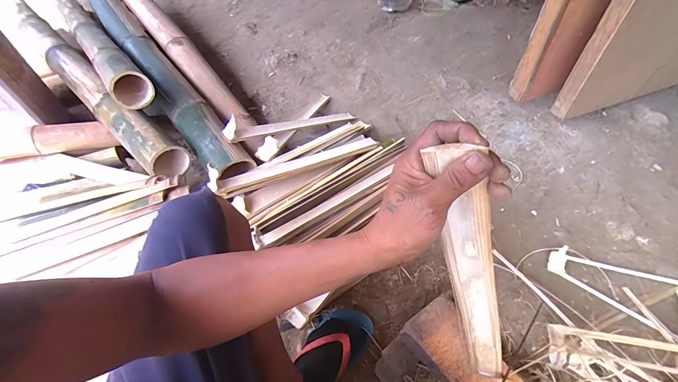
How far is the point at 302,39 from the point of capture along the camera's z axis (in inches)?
58.73

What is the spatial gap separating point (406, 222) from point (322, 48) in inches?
51.18

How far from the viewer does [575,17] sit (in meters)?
0.85

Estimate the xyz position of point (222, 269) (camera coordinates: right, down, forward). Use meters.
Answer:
(-0.109, 0.073, 0.301)

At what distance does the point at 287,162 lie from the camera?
0.82 metres

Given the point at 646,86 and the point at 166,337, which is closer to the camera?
the point at 166,337

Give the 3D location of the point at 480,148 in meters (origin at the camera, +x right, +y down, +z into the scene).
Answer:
(0.107, -0.032, 0.244)

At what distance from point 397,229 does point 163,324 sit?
0.728 ft

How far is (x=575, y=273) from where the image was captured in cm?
78.0

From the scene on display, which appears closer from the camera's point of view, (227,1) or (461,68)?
(461,68)

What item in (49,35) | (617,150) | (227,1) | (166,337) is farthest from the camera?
(227,1)

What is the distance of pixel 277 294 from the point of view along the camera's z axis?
29.0 centimetres

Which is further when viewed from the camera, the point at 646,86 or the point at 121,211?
the point at 646,86

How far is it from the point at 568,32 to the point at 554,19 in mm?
67

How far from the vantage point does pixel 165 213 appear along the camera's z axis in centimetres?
40.1

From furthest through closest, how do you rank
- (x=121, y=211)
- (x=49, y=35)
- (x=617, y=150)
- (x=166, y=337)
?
1. (x=49, y=35)
2. (x=617, y=150)
3. (x=121, y=211)
4. (x=166, y=337)

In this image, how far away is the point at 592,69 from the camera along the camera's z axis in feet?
2.79

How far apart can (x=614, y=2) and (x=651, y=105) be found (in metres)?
0.50

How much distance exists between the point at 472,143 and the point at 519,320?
2.098 ft

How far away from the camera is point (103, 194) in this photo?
0.75 meters

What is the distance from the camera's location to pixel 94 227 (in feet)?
2.29

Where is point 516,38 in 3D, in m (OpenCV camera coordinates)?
(0.771, -0.661, 1.408)

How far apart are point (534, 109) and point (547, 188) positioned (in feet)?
1.10
